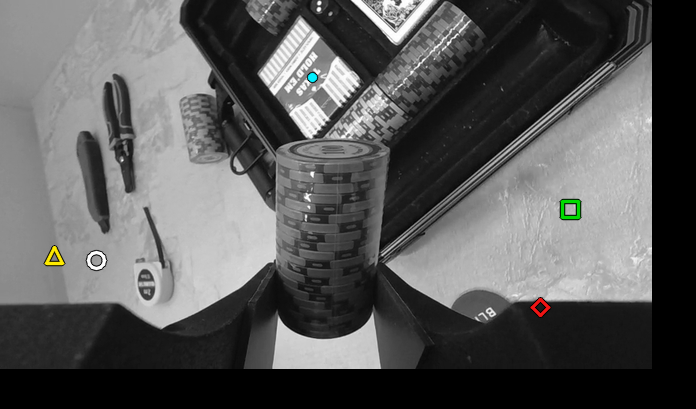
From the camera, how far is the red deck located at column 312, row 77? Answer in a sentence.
In this image, the depth of the red deck located at column 312, row 77 is roughly 28.1 centimeters.
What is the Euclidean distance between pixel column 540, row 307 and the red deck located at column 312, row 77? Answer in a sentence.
A string stretched from pixel column 540, row 307 to the red deck located at column 312, row 77 would measure 26.9 centimeters.
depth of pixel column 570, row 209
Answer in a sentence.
Pixel column 570, row 209 appears at a camera distance of 21.3 centimeters.
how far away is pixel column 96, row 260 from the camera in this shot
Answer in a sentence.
From where the picture was taken, pixel column 96, row 260 is about 53.2 centimeters away.
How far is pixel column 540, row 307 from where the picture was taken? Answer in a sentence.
Pixel column 540, row 307 appears at a camera distance of 3.8 centimeters.
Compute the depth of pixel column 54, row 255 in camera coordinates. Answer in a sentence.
The range from the camera to pixel column 54, row 255 is 60.8 centimeters.
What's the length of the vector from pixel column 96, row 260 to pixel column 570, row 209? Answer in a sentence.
Going straight from pixel column 96, row 260 to pixel column 570, row 209 covers 63.0 centimeters.
